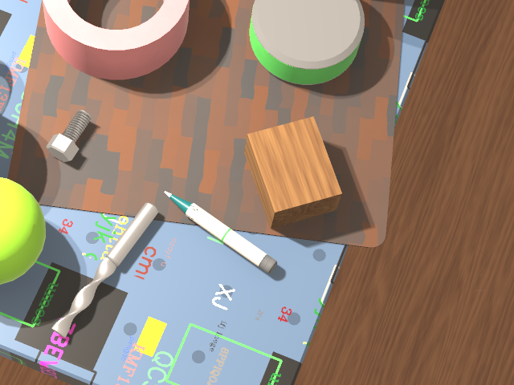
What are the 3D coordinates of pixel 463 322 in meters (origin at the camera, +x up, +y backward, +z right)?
(-0.155, -1.629, 0.244)

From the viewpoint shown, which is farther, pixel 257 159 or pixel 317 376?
pixel 317 376

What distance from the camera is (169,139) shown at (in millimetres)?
1018

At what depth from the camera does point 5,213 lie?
917mm

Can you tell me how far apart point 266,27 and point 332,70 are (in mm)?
59

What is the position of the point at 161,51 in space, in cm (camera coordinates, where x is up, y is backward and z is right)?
(10.4, -101.7, -7.0)

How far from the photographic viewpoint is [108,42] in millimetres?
990

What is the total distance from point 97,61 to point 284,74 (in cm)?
14.0

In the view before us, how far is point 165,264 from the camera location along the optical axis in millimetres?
983

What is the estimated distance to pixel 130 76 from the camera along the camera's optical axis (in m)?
1.030

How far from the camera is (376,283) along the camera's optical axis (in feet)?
5.376

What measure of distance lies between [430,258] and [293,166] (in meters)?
0.706

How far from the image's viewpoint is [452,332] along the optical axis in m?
1.624

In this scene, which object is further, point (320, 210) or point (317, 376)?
point (317, 376)

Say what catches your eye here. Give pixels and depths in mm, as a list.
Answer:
- block (292, 172): 979 mm

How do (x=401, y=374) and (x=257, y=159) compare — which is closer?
(x=257, y=159)

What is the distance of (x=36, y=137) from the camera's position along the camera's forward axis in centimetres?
101.0

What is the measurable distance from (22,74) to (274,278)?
0.245 m
